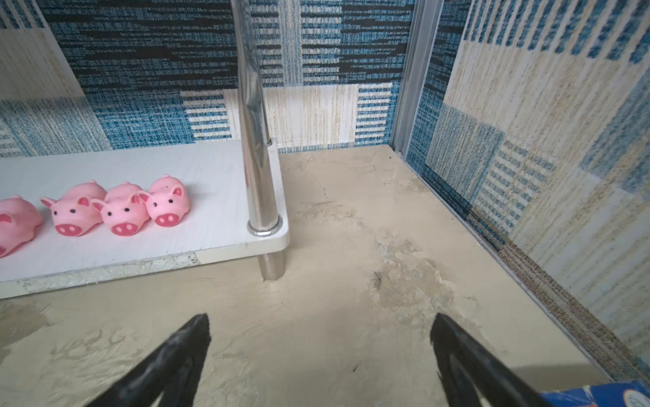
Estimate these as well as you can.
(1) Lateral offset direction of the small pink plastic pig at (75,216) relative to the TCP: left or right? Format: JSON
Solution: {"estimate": "left"}
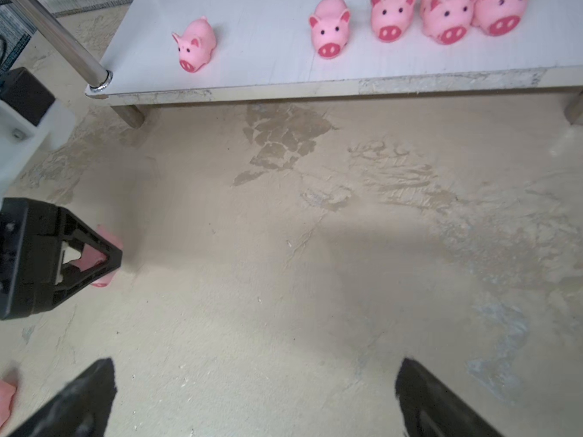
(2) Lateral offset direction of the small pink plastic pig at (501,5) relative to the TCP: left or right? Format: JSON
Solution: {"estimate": "right"}
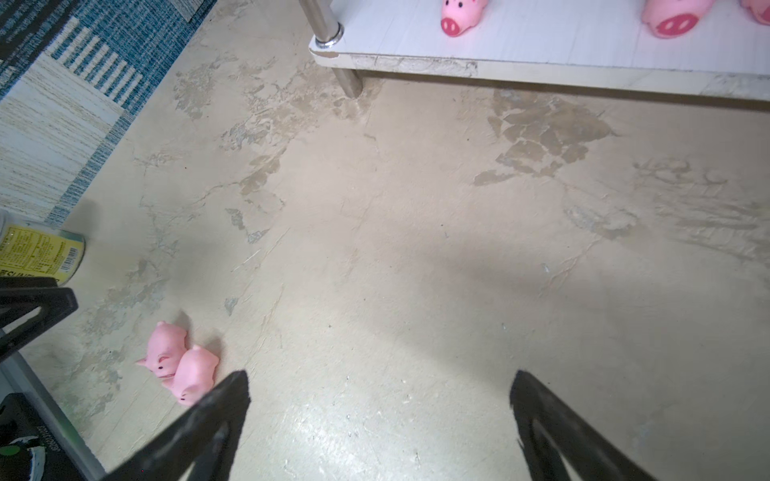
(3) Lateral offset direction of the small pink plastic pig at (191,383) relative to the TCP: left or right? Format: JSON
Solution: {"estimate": "left"}
